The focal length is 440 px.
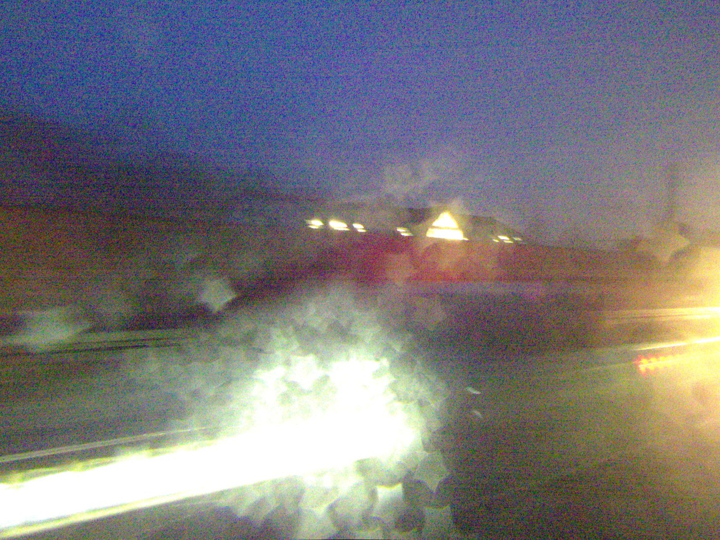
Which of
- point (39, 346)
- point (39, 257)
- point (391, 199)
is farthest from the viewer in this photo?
point (391, 199)

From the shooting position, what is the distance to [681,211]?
40.5 feet

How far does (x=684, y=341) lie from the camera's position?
3.80m

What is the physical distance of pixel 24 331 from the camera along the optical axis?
207 inches

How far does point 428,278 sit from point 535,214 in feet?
179

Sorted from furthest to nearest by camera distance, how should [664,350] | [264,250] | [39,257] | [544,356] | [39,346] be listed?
[264,250], [39,257], [39,346], [664,350], [544,356]

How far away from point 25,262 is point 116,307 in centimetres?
112

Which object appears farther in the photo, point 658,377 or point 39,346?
point 39,346

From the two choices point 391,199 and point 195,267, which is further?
point 391,199

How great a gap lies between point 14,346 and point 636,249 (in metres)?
13.0

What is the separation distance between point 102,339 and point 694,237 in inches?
595

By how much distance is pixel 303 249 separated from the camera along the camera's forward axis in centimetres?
716

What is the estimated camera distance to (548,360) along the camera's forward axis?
9.59ft

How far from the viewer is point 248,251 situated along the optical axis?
6.74 meters

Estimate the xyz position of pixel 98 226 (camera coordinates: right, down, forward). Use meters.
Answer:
(-3.37, -0.54, 5.67)

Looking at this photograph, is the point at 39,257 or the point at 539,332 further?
the point at 39,257

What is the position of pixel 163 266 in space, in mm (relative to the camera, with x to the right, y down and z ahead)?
(-2718, -48, 6086)

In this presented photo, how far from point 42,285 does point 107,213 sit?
1.13 metres

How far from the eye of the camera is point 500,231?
9546 millimetres

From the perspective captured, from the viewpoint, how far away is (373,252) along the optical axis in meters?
7.89

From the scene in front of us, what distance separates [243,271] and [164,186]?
1.59 metres

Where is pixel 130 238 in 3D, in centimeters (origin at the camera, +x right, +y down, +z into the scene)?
(-307, -41, 588)

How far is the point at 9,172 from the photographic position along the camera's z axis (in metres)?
5.13
